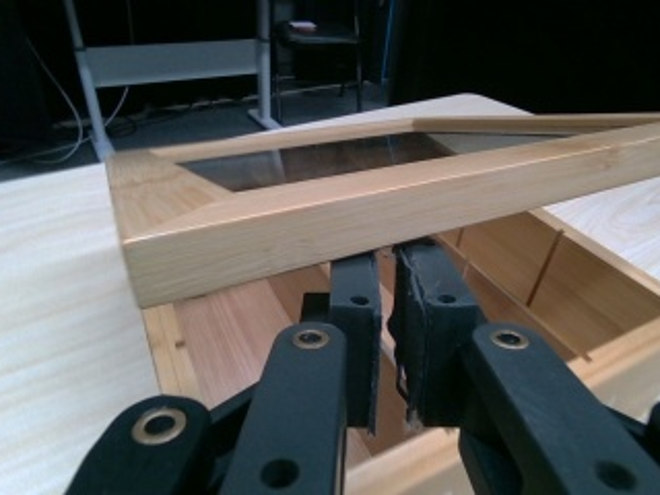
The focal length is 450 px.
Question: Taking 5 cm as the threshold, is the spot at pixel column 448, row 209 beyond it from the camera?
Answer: Yes

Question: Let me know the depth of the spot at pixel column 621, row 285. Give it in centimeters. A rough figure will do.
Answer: 22 cm

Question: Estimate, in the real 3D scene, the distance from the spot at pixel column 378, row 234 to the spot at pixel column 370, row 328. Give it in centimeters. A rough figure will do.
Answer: 2 cm

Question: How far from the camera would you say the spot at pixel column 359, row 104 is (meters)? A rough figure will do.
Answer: 2.47 m

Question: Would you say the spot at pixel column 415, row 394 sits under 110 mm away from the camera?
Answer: Yes

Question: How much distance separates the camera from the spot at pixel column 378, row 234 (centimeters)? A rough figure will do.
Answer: 9 cm

